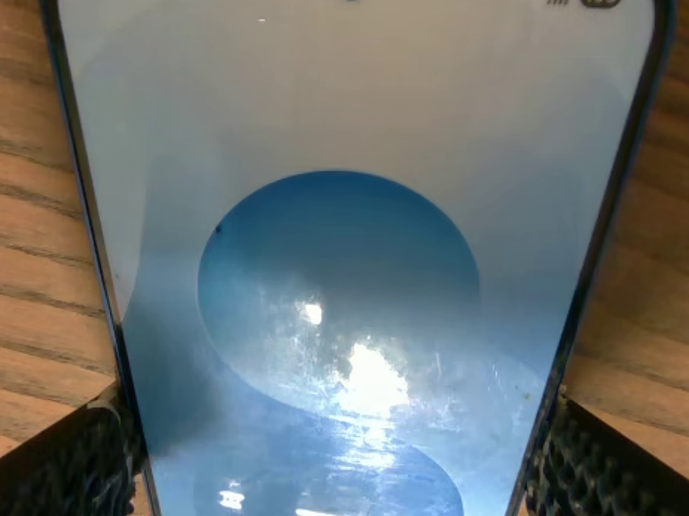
Input: Are the gripper fingertips closer than 3cm to the phone at (x=337, y=204)?
Output: No.
